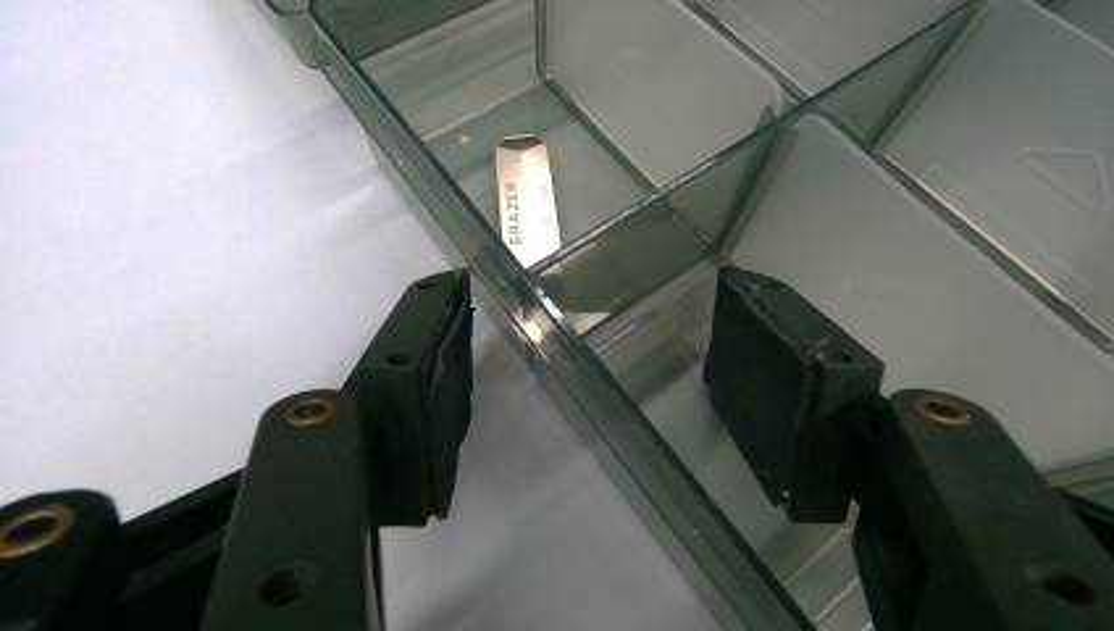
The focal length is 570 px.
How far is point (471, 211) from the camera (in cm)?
7.5
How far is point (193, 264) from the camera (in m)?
0.120
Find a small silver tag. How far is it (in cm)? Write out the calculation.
Location: (526, 206)
Edges: (500, 204), (552, 196)
Size in pixels = sqrt((552 - 500)^2 + (204 - 196)^2) = 53 px
Real size ≈ 1.1 cm
Depth = focal length * real size / size in pixels = 570 * 1.1 / 53 = 11.8 cm
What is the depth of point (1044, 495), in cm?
4.7
